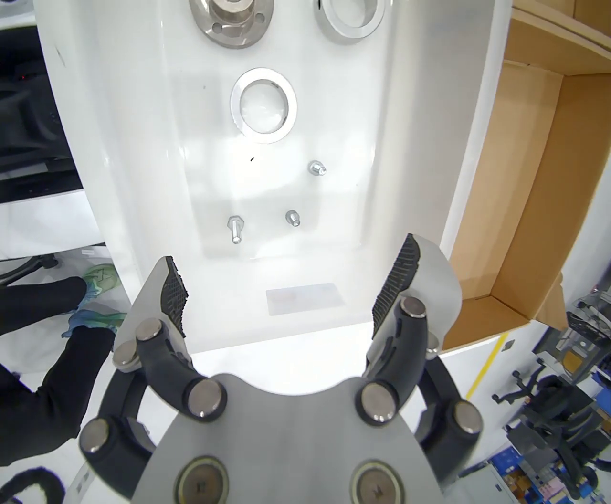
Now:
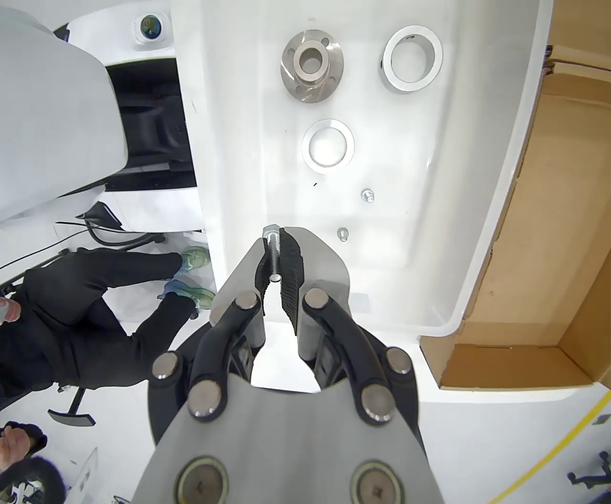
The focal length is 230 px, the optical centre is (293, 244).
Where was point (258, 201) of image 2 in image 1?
[176, 188]
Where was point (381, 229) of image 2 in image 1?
[333, 207]
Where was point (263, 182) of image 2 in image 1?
[180, 160]
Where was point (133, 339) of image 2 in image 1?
[40, 394]
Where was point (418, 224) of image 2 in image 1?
[370, 197]
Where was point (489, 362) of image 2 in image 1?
hidden
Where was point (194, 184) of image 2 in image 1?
[79, 186]
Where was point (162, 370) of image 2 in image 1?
on the gripper
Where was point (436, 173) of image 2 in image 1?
[384, 138]
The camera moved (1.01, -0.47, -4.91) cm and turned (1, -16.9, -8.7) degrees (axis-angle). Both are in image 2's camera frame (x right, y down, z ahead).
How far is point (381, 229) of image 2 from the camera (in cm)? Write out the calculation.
In image 1: (333, 207)
Lens distortion: small
Without the rotation = (333, 207) rotated by (-1, 16.9, 8.7) degrees = (414, 220)
Shift in x = 414 - 381 = 33 px
Pixels from centre = 414 - 293 = 121 px
Depth = (focal length * move right - pixels from centre * move ahead) / shift = (230 * 1.01 - 121 * (-4.91)) / 33 = (232.3 - (-594.11)) / 33 = 826.41 / 33 = 25.0 cm
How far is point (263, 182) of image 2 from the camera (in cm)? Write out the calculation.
In image 1: (180, 160)
Lens distortion: small
Without the rotation = (180, 160) rotated by (-1, 16.9, 8.7) degrees = (268, 162)
Shift in y = 162 - 182 = -20 px
Pixels from centre = 162 - 244 = -82 px
Depth = (focal length * move down - pixels from centre * move ahead) / shift = (230 * (-0.47) - (-82) * (-4.91)) / (-20) = (-108.1 - 402.62) / (-20) = -510.72 / (-20) = 25.5 cm
